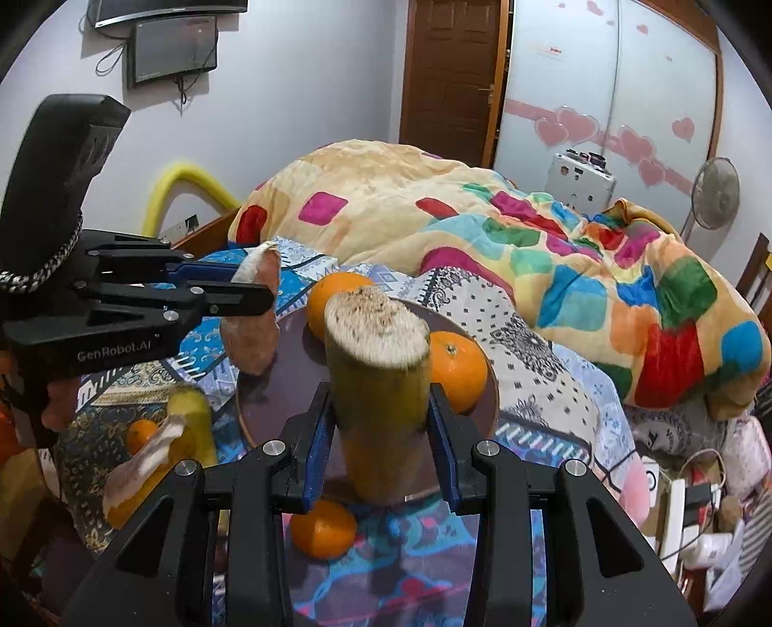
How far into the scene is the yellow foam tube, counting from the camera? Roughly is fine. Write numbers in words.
one hundred centimetres

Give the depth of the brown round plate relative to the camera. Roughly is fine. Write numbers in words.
twenty-two centimetres

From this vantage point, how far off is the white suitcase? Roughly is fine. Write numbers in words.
one hundred fourteen centimetres

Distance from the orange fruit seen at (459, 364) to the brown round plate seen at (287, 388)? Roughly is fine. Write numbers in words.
thirteen centimetres

